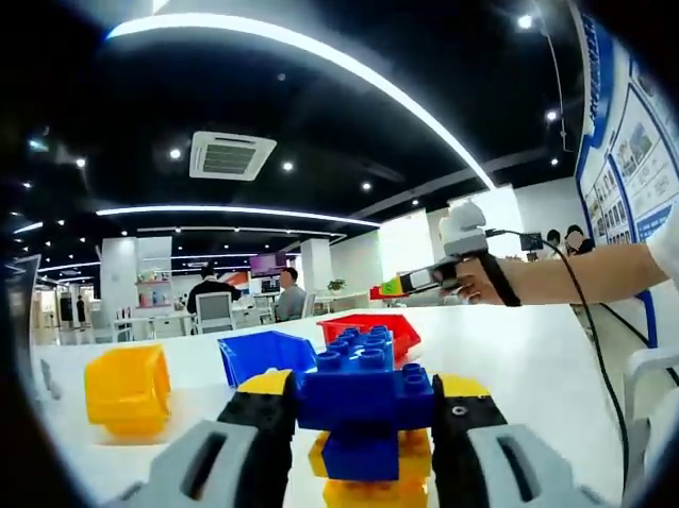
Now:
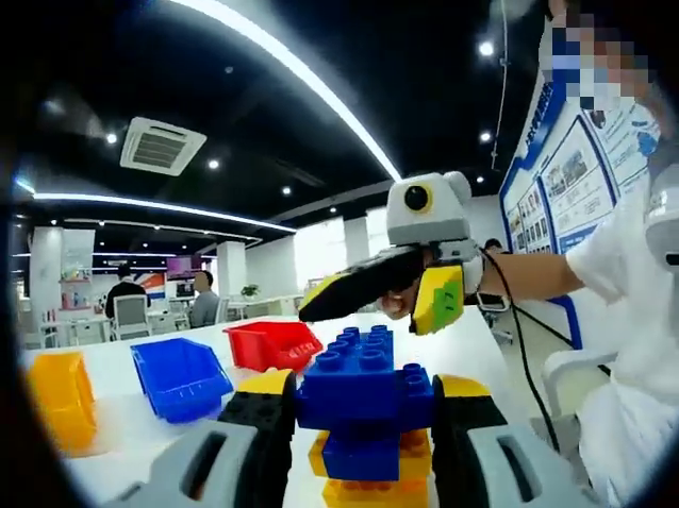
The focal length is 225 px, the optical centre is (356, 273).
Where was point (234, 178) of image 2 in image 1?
[310, 178]
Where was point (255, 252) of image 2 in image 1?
[340, 248]
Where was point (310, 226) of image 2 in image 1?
[393, 220]
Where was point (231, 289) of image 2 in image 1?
[317, 284]
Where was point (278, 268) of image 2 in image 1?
[363, 262]
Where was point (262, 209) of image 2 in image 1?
[342, 206]
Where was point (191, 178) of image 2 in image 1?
[265, 181]
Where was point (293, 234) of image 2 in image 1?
[377, 228]
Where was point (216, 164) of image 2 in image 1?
[290, 166]
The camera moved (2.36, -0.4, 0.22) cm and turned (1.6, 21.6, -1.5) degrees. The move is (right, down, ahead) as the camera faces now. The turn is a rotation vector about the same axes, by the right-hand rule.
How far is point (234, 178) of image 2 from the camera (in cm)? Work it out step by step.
In image 1: (310, 178)
Lens distortion: too large to triangulate
Depth by eye ≈ 304.8 cm
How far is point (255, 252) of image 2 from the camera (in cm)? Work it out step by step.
In image 1: (340, 248)
Lens distortion: too large to triangulate
Depth by eye ≈ 590.6 cm
